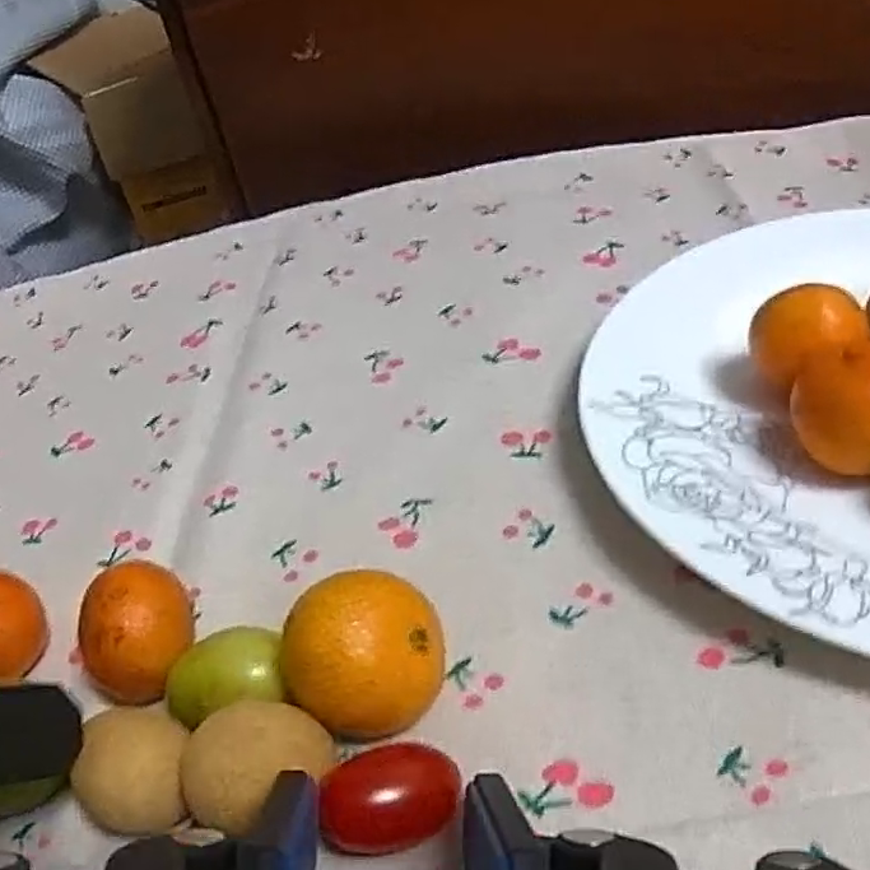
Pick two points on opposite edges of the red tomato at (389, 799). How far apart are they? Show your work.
Actual size ≈ 1.9 cm
Edges: (374, 748), (404, 850)
Size in pixels = √((404 - 374)² + (850 - 748)²) = 106 px
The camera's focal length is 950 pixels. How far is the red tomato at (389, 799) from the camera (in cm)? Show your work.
Depth = focal length × actual size / size in pixels = 950 × 1.9 / 106 = 17.0 cm
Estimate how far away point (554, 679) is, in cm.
19.5
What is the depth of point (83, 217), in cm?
65.1
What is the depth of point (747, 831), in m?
0.156
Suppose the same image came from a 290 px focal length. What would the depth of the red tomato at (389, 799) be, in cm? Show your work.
Depth = focal length × actual size / size in pixels = 290 × 1.9 / 106 = 5.2 cm
